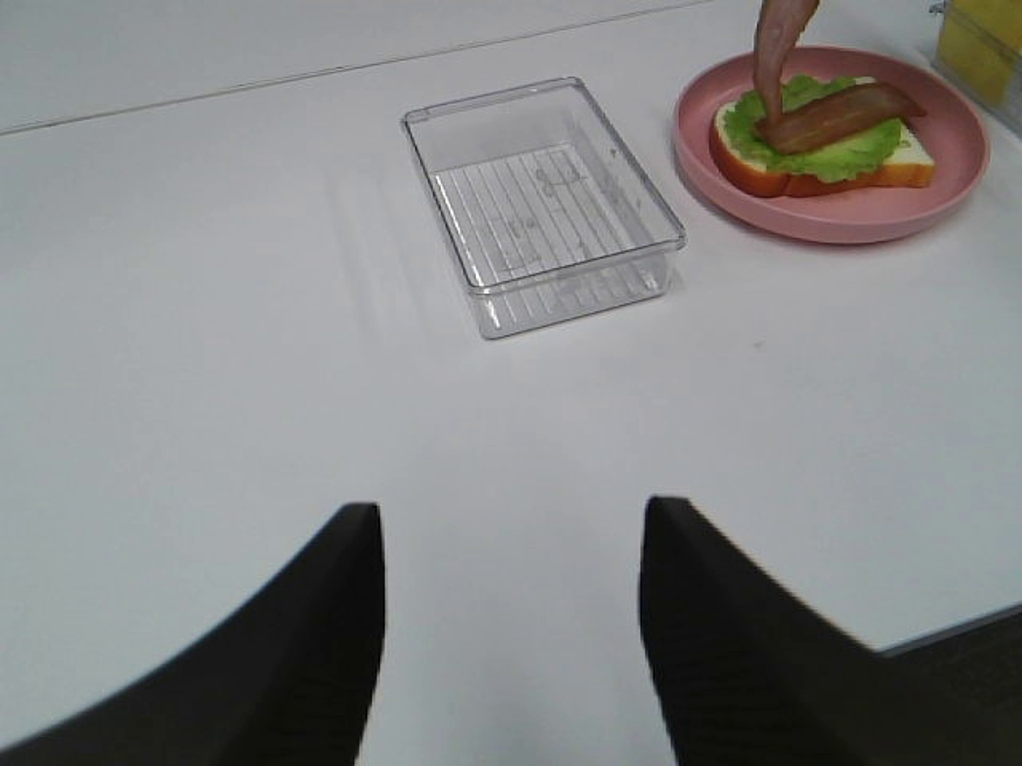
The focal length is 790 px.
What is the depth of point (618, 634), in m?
0.36
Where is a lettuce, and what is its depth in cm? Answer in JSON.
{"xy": [859, 152], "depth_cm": 53.5}
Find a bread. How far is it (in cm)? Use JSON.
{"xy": [911, 166], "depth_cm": 53.0}
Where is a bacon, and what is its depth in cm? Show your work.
Position in the image: (839, 115)
Edges: (763, 139), (906, 94)
Apparent size = √((906 − 763)² + (139 − 94)²) = 150 px
Actual size ≈ 10.8 cm
Depth = focal length × actual size / apparent size = 790 × 10.8 / 150 = 56.9 cm
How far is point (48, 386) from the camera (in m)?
0.47
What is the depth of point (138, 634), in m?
0.37
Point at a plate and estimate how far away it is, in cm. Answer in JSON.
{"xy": [856, 216], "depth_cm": 52.6}
